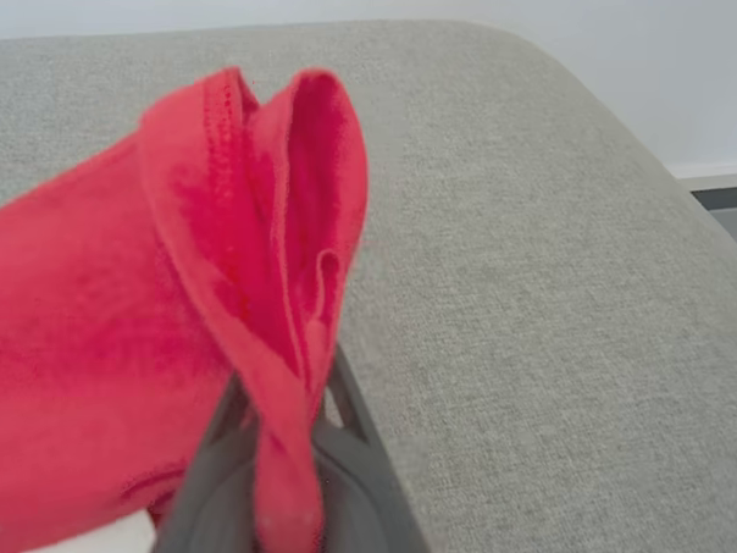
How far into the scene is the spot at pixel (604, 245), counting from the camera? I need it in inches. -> About 10.1 in.
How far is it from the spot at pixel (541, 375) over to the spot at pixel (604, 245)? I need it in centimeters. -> About 8.0 cm.
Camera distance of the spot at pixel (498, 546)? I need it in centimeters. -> About 16.0 cm.
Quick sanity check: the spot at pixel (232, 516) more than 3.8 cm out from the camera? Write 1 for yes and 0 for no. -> 1
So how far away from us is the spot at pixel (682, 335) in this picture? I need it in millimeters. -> About 227 mm.
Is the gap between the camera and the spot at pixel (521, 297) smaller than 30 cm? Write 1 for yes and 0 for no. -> 1
